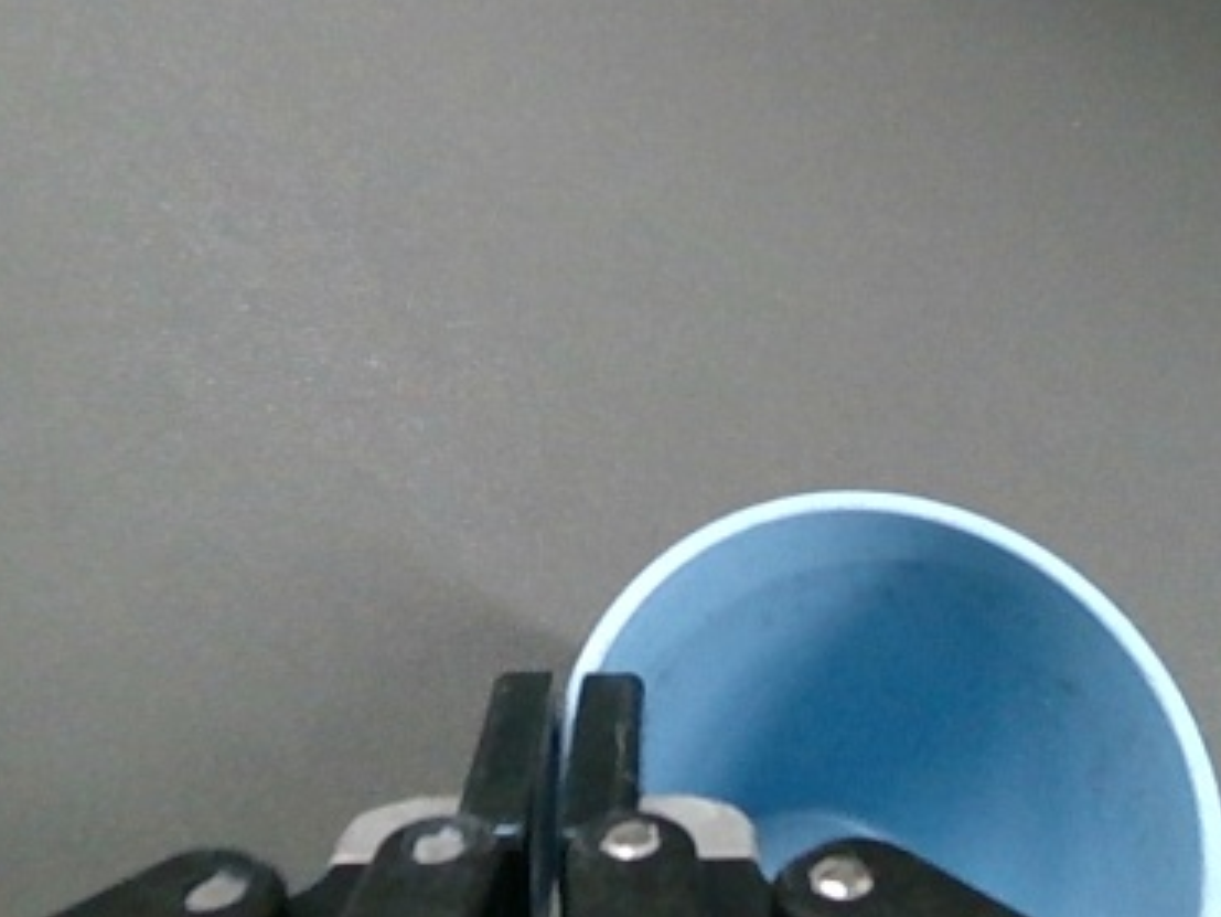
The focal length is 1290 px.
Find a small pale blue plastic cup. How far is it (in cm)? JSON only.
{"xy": [865, 663], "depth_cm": 19.0}
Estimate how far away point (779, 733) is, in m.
0.208
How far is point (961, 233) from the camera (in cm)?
31.4
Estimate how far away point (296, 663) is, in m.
0.274
